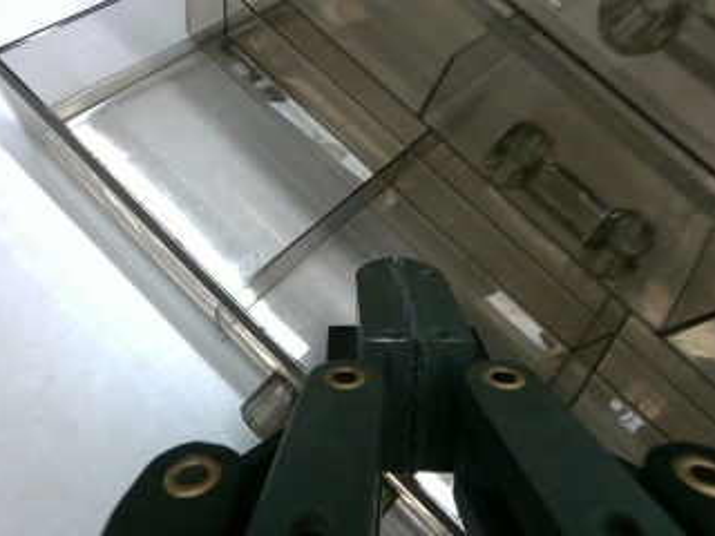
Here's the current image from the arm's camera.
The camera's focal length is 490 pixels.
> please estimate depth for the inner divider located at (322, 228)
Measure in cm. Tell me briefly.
About 14cm from the camera.
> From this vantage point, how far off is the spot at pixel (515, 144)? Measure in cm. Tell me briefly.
Roughly 9cm from the viewpoint.
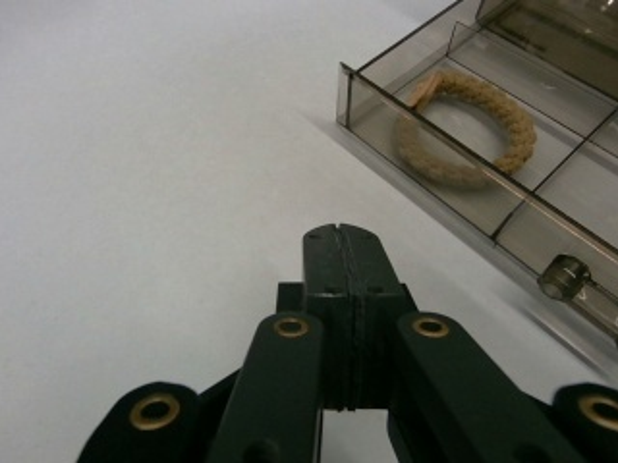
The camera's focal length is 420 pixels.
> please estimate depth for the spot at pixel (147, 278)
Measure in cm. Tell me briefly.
About 14cm from the camera.
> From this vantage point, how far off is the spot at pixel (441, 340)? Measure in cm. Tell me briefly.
Roughly 7cm from the viewpoint.
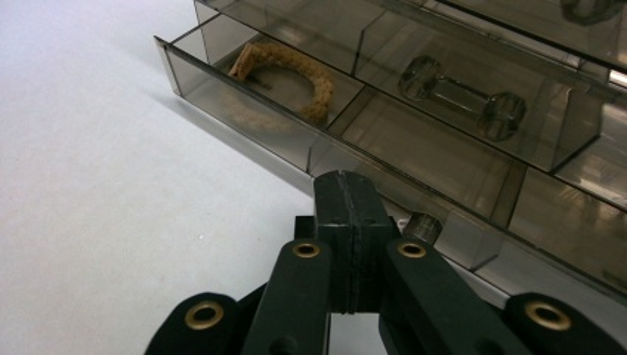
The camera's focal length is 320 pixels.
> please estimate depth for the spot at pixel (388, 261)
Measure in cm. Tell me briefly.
About 7cm from the camera.
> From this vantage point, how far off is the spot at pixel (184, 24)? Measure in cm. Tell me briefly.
Roughly 19cm from the viewpoint.
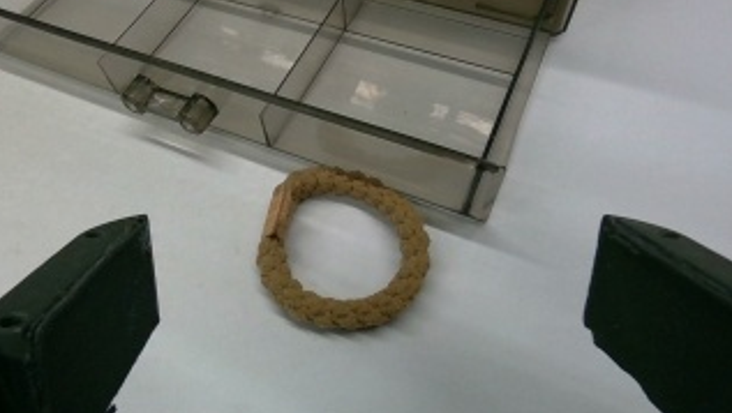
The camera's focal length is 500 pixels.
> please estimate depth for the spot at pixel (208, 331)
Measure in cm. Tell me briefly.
About 15cm from the camera.
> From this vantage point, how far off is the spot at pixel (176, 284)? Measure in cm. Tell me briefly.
Roughly 15cm from the viewpoint.
